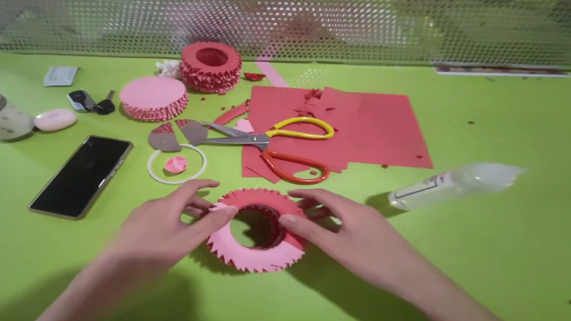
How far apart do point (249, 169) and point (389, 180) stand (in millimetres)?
211

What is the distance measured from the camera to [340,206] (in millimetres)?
250

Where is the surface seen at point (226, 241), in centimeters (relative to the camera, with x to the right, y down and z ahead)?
(-5.5, 10.4, 20.5)

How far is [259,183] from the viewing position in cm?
33.2

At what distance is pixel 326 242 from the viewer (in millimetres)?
211

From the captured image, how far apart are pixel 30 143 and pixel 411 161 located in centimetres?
61.6

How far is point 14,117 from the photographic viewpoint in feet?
0.844

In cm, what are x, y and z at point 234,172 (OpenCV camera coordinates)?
(-7.8, 2.4, 33.5)

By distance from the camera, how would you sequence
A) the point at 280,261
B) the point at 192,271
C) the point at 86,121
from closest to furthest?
1. the point at 280,261
2. the point at 192,271
3. the point at 86,121

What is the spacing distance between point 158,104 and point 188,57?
130mm

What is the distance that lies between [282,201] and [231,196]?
0.181ft

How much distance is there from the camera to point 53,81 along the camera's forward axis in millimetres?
352

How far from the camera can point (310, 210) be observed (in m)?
0.308

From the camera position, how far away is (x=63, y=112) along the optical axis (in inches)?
11.85

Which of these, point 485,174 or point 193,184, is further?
point 485,174

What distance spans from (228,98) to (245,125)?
96mm

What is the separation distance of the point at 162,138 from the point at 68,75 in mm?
283

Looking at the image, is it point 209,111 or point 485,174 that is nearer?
point 485,174

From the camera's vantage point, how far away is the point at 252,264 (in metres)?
0.204

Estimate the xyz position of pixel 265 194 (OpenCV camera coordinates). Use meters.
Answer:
(-0.023, 0.049, 0.244)

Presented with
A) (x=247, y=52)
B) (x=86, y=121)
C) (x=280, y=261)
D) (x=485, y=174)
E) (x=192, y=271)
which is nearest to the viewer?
(x=280, y=261)

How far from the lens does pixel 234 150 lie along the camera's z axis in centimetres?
35.4

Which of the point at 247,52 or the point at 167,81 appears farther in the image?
the point at 247,52
